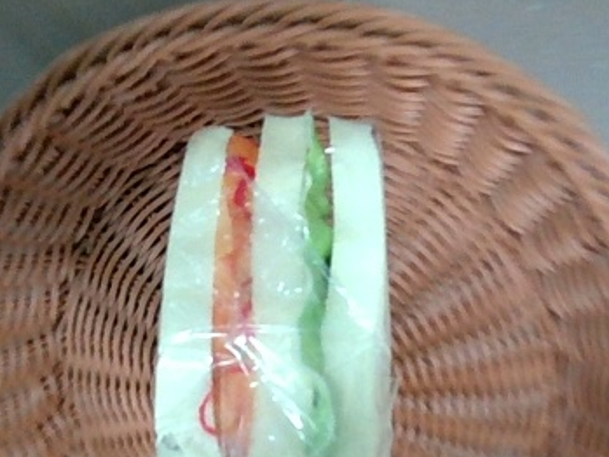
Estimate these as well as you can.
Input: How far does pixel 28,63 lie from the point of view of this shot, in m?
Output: 0.303 meters
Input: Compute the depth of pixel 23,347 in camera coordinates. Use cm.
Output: 29.1 centimeters
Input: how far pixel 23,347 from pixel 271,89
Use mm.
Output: 153 millimeters
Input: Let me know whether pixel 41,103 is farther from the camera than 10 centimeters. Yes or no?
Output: yes
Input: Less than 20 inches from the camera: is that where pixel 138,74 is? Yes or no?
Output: yes
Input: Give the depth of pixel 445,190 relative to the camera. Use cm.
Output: 26.2 centimeters
